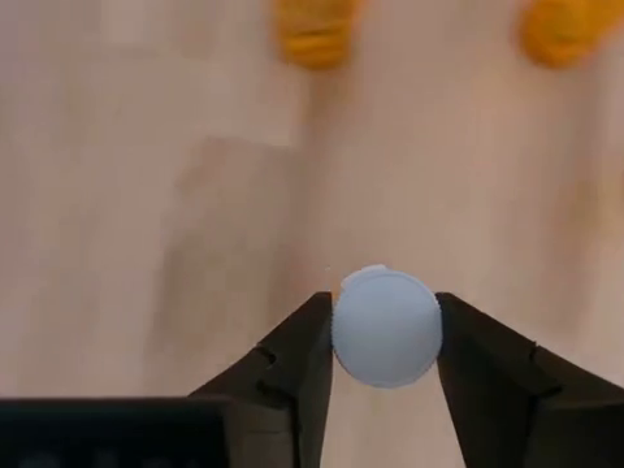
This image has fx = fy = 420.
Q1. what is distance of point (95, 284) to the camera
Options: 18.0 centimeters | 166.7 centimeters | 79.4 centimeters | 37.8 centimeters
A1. 18.0 centimeters

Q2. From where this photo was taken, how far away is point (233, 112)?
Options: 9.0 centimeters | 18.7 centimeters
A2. 18.7 centimeters

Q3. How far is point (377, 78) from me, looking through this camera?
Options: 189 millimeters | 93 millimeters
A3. 189 millimeters

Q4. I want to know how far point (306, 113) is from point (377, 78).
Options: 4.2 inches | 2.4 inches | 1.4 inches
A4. 1.4 inches

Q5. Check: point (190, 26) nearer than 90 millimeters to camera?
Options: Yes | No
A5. No

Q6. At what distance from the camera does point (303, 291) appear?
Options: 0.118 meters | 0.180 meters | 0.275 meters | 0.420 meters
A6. 0.180 meters

